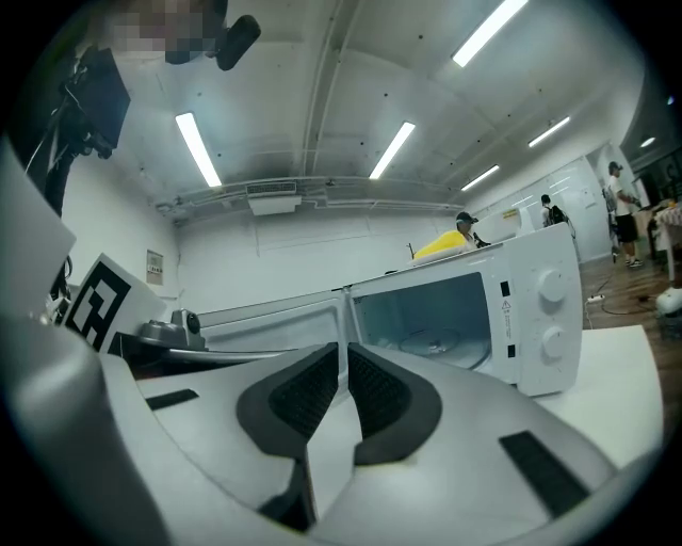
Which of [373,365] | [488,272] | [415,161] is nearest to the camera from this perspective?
[373,365]

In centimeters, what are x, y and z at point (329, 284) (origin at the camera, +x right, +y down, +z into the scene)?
(-26.3, 30.2, 331.7)

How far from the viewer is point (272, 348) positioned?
26.1 cm

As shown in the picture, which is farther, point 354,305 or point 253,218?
point 253,218

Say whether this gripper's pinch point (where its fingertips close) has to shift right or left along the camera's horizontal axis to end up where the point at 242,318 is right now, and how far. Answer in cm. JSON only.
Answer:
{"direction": "left", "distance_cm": 15.6}

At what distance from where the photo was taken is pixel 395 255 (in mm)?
3807

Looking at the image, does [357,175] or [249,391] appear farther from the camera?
[357,175]

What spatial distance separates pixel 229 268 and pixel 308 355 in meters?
3.60

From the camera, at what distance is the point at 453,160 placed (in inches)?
117.39

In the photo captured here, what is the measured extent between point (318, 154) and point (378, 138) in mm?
1166

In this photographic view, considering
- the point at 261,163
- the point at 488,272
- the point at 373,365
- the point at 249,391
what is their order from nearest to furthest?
the point at 249,391
the point at 373,365
the point at 488,272
the point at 261,163

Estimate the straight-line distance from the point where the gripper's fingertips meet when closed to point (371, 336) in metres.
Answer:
0.36

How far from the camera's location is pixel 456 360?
0.26m

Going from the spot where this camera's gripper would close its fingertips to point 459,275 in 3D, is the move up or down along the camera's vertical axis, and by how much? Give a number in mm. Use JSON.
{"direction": "up", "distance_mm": 43}

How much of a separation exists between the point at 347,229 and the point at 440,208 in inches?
116.12

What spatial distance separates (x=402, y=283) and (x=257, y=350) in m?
0.29

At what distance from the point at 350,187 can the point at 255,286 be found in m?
2.91

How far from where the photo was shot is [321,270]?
3336 mm

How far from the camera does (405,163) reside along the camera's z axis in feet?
10.30

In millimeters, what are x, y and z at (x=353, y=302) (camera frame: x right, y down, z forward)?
(27, 81, 394)

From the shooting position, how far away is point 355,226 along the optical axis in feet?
12.20

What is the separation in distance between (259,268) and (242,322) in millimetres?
3203

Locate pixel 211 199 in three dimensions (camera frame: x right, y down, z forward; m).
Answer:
(-2.476, -1.320, 2.402)

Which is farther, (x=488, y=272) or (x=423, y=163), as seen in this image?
(x=423, y=163)

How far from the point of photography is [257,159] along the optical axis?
2.33m

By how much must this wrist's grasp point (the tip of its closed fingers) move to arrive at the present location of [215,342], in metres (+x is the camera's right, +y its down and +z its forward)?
(-0.188, 0.060, 0.090)

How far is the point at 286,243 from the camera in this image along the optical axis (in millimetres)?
3275
